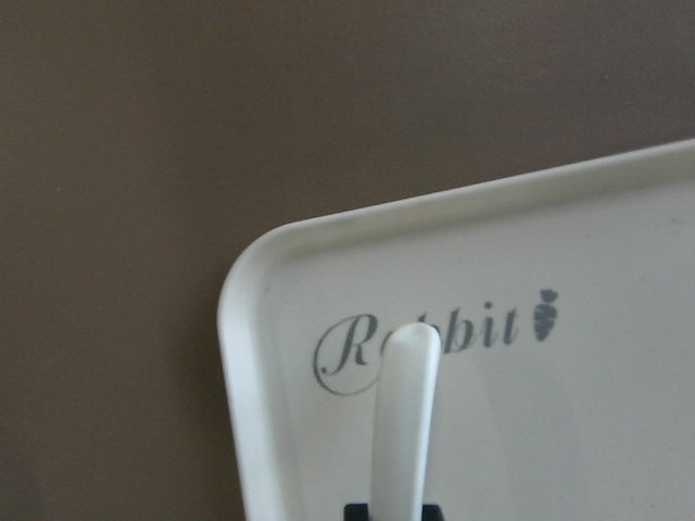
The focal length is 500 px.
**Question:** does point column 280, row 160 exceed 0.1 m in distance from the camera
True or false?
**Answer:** true

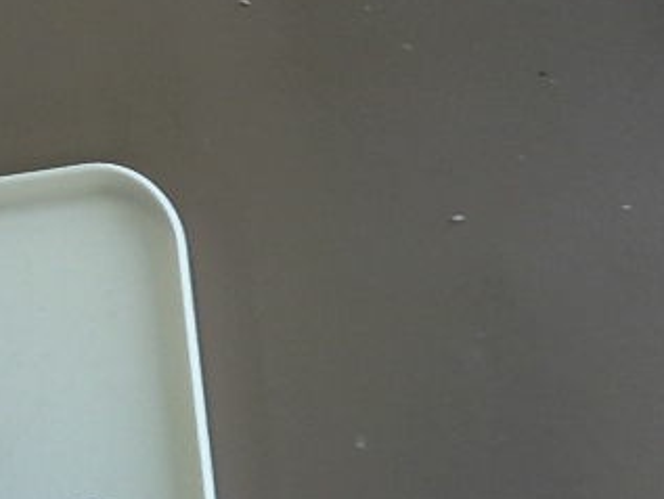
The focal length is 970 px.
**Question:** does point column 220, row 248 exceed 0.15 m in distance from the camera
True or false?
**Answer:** true

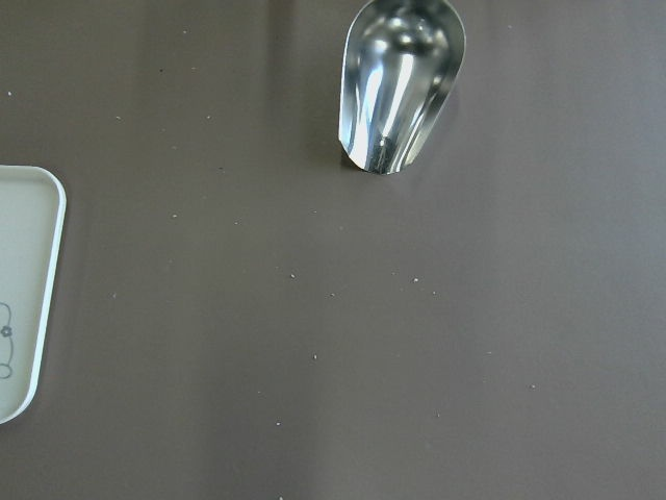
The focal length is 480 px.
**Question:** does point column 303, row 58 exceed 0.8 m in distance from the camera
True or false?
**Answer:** false

